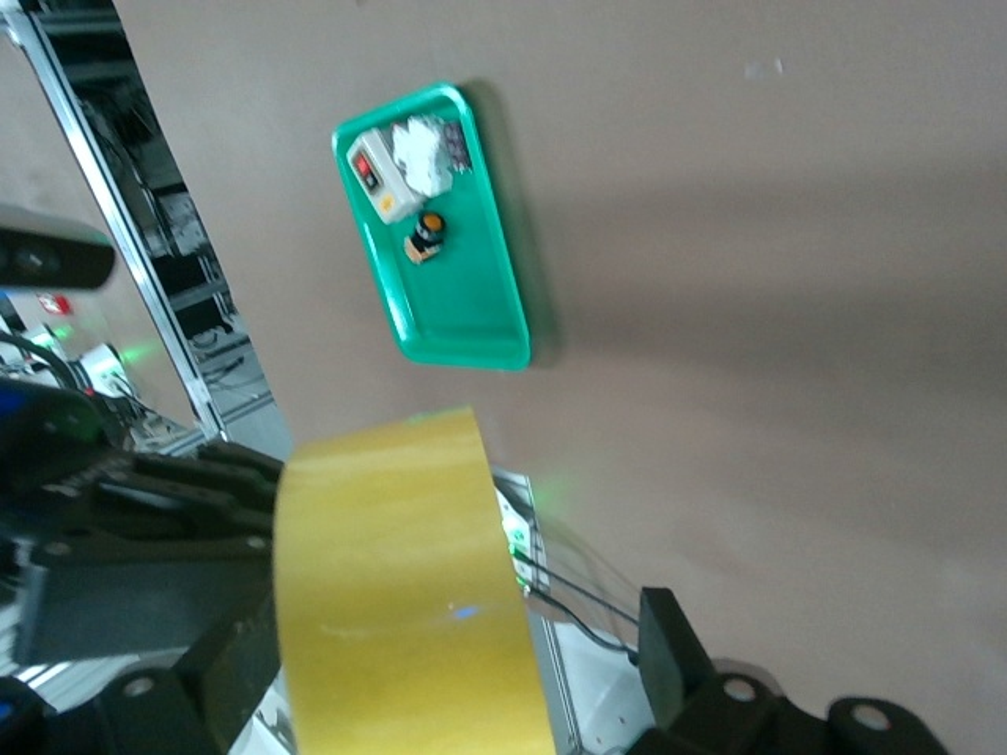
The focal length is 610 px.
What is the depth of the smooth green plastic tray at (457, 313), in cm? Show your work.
Physical size ≈ 33.2 cm
Edges: (395, 101), (463, 366)
Apparent size = sqrt((463 - 395)^2 + (366 - 101)^2) = 274 px
Depth = focal length * physical size / apparent size = 610 * 33.2 / 274 = 73.9 cm
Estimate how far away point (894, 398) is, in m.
0.500
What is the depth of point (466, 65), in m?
0.637
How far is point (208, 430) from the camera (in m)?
1.952
